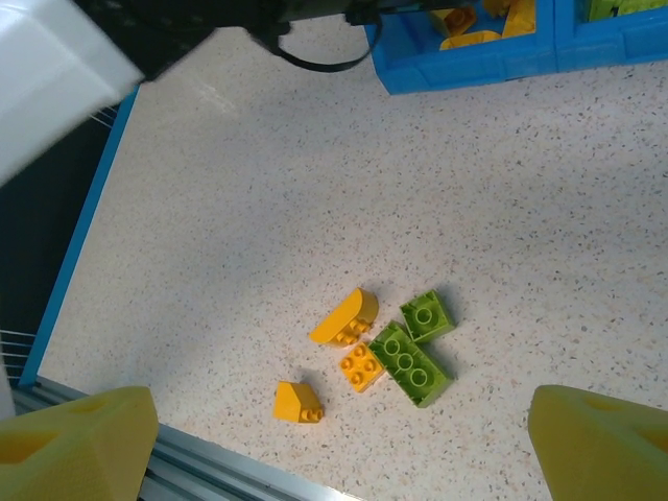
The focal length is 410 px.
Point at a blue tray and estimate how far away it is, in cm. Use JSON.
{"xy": [411, 65], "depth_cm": 36.6}
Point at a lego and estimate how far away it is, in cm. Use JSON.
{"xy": [353, 317], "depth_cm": 34.4}
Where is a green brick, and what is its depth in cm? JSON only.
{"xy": [411, 367], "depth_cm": 31.5}
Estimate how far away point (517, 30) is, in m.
0.353
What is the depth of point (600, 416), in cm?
7.3
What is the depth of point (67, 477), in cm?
6.5
